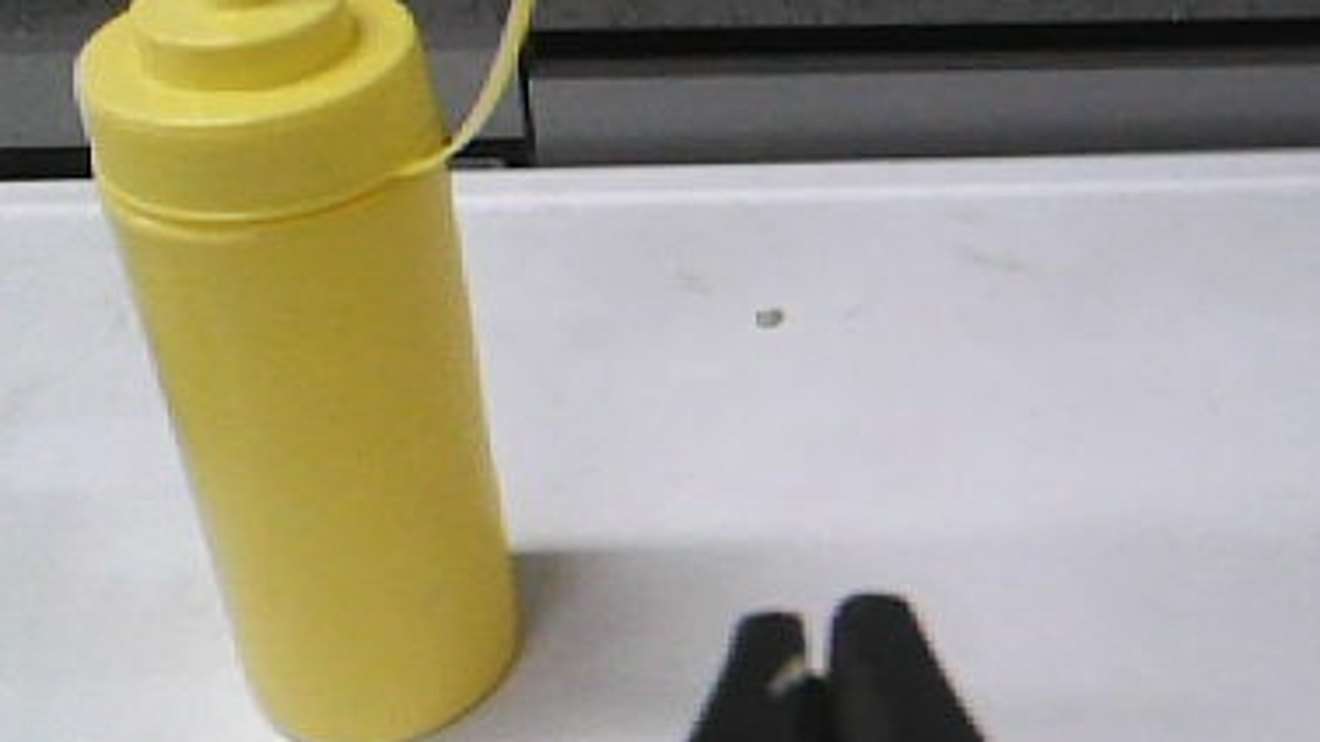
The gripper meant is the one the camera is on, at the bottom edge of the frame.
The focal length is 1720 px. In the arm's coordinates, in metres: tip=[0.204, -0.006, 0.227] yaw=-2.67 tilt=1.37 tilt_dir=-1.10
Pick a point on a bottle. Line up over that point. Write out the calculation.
Bottle: at (313, 372)
Spot straight below the gripper: below the picture
Gap right in the picture ≈ -0.102 m
Gap up in the picture ≈ 0.182 m
Picture right, in the arm's axes = (cos(yaw), sin(yaw)) = (cos(-2.67), sin(-2.67)) = (-0.891, -0.454)
Picture up, in the arm's axes = (-sin(yaw), cos(yaw)) = (0.454, -0.891)
Move = gap right · picture right + gap up · picture up = -0.102 · (-0.891, -0.454) + 0.182 · (0.454, -0.891) = (0.174, -0.116) m
Goal = tip + move = (0.204, -0.006) + (0.174, -0.116) = (0.378, -0.122) m
Distance to move = √(0.174² + (-0.116)²) = 0.209 m
Already lined up (within 0.02 m)? 0.209 ≥ 0.02, so no
